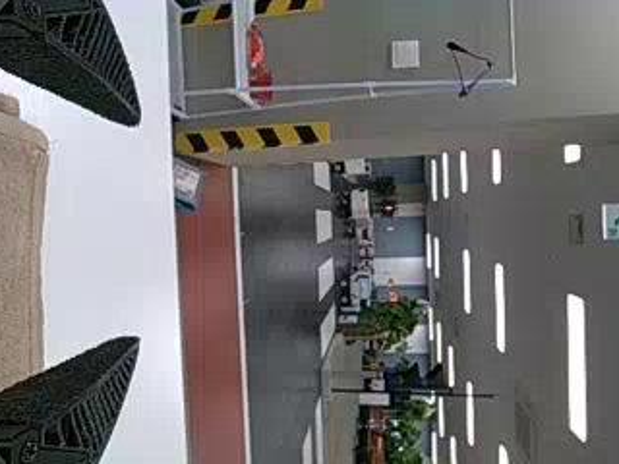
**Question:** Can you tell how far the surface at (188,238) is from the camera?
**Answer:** 2.40 m

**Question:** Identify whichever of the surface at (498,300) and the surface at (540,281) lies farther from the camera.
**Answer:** The surface at (498,300)

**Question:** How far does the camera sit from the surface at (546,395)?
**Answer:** 4.46 m

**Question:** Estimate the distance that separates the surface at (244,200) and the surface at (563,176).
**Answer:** 2.92 m

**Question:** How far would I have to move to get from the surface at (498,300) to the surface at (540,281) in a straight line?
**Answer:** 1.67 m

